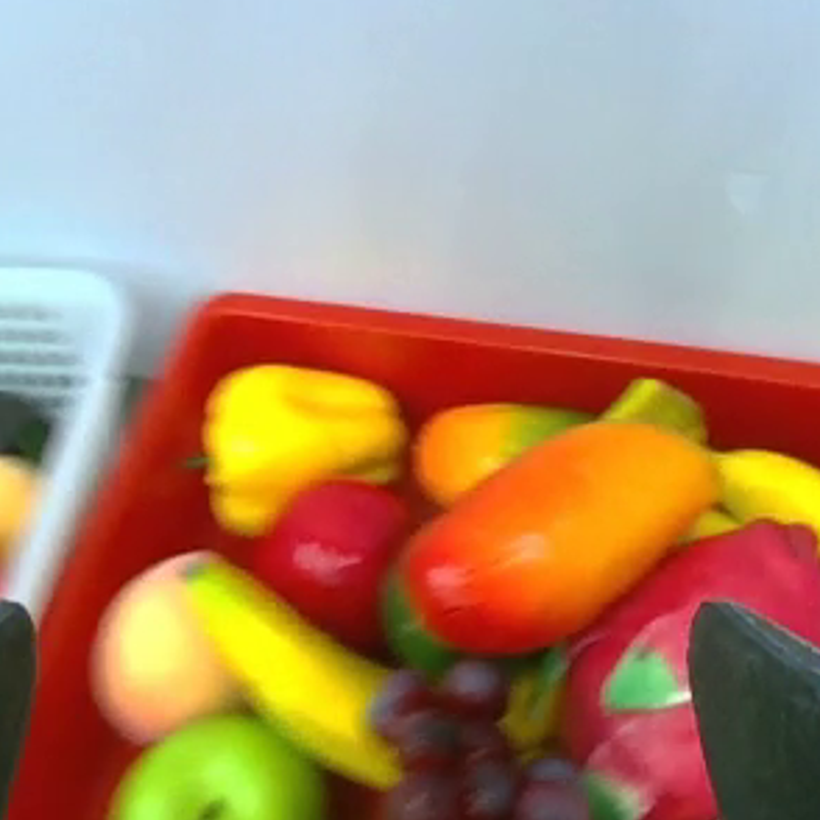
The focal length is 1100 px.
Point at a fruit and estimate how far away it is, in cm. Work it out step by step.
Position in the image: (570, 539)
Edges: (425, 632), (696, 440)
Span in the image = √((696 - 425)² + (632 - 440)²) = 332 px
Physical span ≈ 11.0 cm
Distance from the camera = focal length × physical span / span in the image = 1100 × 11.0 / 332 = 36.4 cm
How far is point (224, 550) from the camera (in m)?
0.517
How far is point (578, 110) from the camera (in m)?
0.392
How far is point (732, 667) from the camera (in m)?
0.133
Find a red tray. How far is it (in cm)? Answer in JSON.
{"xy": [444, 336], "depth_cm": 49.0}
